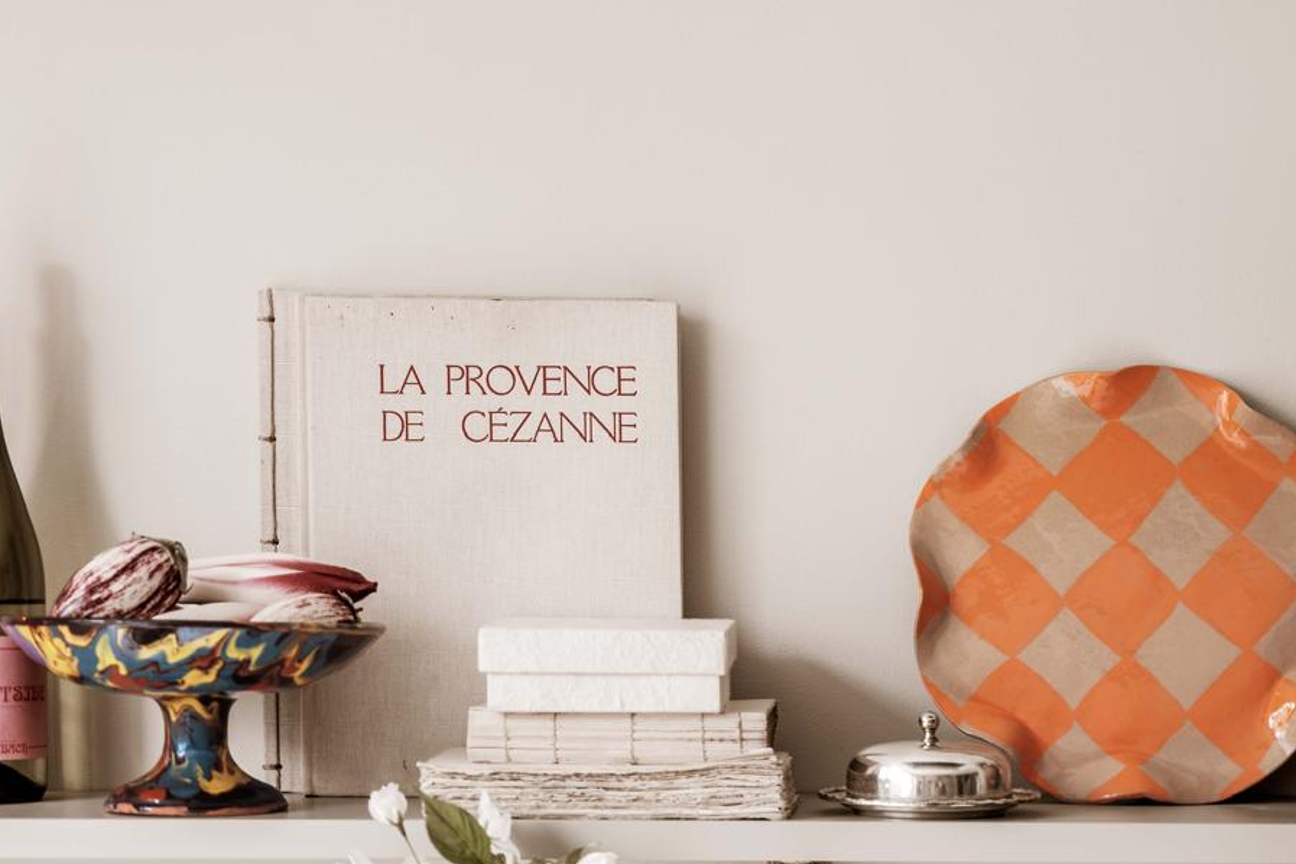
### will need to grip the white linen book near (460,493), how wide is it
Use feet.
Around 0.9 feet

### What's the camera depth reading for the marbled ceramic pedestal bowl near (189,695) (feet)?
Around 5.0 feet

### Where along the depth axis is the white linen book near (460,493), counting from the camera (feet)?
Around 5.5 feet

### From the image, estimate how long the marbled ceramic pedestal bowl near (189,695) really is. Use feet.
Around 0.6 feet

